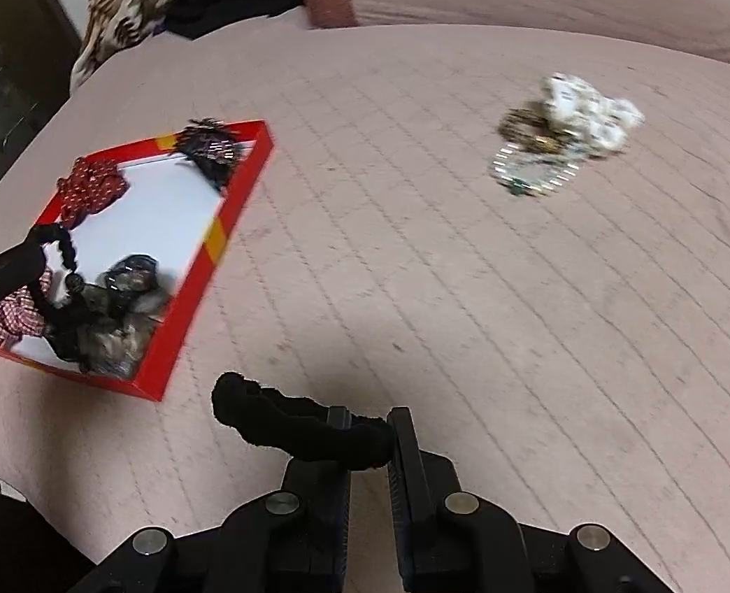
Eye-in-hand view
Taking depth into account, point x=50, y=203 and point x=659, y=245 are 58.8 centimeters apart.
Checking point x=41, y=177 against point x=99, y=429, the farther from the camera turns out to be point x=41, y=177.
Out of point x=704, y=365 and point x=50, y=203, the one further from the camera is point x=50, y=203.
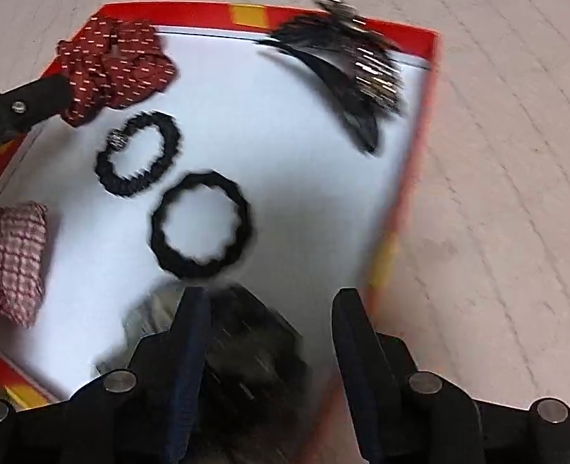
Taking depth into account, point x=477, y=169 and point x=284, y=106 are 11.5 centimeters apart.
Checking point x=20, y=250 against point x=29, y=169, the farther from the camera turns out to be point x=29, y=169.
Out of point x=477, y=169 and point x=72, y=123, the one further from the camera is point x=72, y=123.
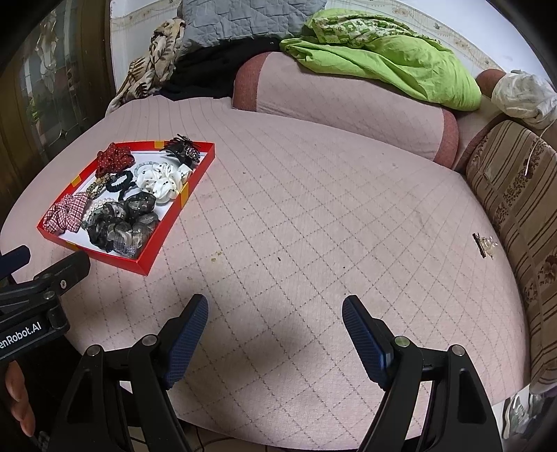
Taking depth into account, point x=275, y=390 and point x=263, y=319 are 7.3 centimeters apart.
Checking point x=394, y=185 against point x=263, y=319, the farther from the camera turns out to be point x=394, y=185.
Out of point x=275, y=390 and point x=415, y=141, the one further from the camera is point x=415, y=141.
